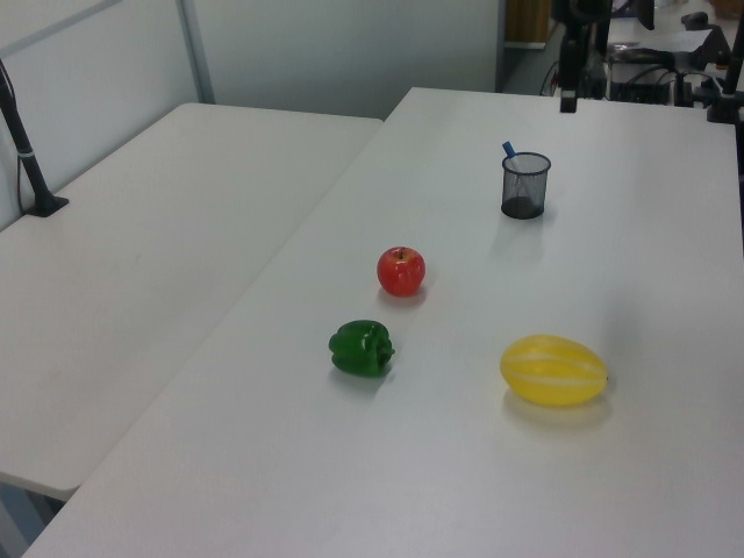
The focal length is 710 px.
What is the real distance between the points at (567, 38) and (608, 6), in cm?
6.1
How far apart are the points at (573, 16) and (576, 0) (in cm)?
2.0
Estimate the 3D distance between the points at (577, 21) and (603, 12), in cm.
3.5
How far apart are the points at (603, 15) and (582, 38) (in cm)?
3.6
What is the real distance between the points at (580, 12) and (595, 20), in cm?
2.3
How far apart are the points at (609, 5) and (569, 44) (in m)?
0.08
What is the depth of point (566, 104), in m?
0.95
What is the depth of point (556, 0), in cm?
90.2
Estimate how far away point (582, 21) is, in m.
0.89
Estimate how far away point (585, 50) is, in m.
0.92
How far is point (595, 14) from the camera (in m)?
0.89
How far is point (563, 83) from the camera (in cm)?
91.4
